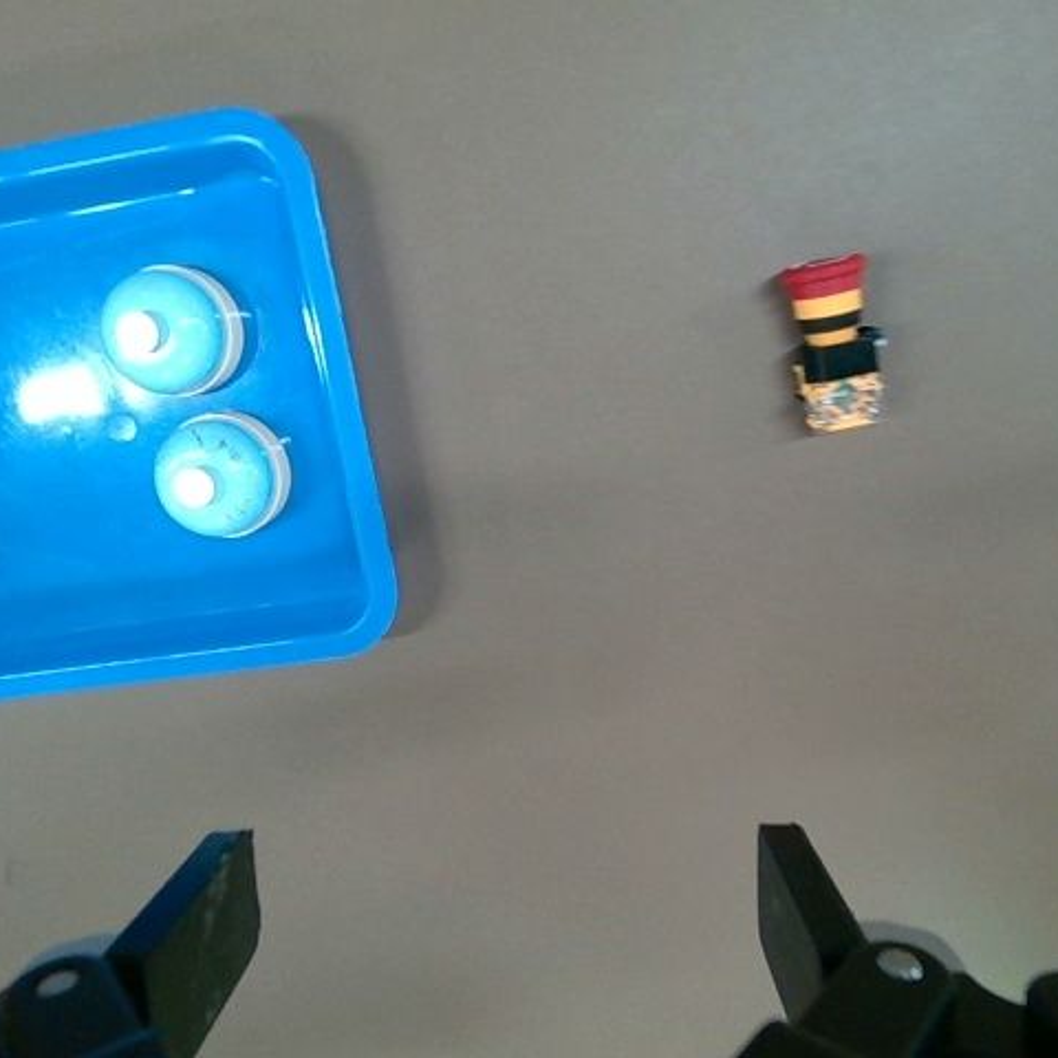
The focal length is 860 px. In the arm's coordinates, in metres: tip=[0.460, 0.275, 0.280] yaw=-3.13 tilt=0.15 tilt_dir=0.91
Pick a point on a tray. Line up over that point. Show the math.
Tray: at (73, 607)
Where the gripper would land: (588, 518)
Gap right in the picture ≈ -0.288 m
Gap up in the picture ≈ -0.051 m
Picture right, in the arm's axes = (cos(yaw), sin(yaw)) = (cos(-3.13), sin(-3.13)) = (-1.000, -0.012)
Picture up, in the arm's axes = (-sin(yaw), cos(yaw)) = (0.012, -1.000)
Move = gap right · picture right + gap up · picture up = -0.288 · (-1.000, -0.012) + (-0.051) · (0.012, -1.000) = (0.287, 0.054) m
Goal = tip + move = (0.460, 0.275) + (0.287, 0.054) = (0.747, 0.329) m
Distance to move = √(0.287² + 0.054²) = 0.292 m
Lined up already (within 0.02 m)? 0.292 ≥ 0.02, so no
